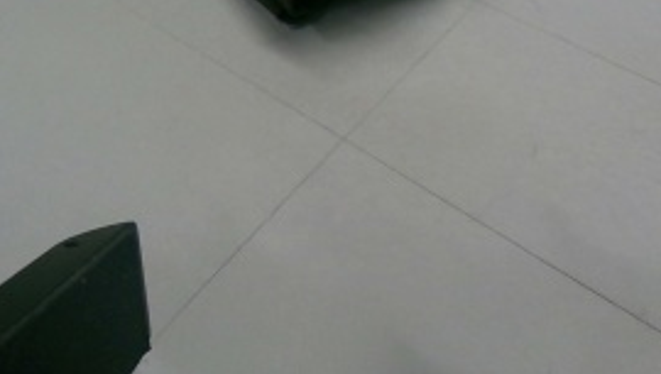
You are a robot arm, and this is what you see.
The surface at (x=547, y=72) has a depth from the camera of 20.3 cm.
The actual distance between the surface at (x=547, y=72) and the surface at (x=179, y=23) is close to 14.8 cm.
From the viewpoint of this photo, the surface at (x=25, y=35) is 22.3 cm away.
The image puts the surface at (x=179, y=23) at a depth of 22.4 cm.
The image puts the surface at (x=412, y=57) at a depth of 20.9 cm.
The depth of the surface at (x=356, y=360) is 14.8 cm.
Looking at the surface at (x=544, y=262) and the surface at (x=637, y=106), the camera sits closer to the surface at (x=544, y=262).
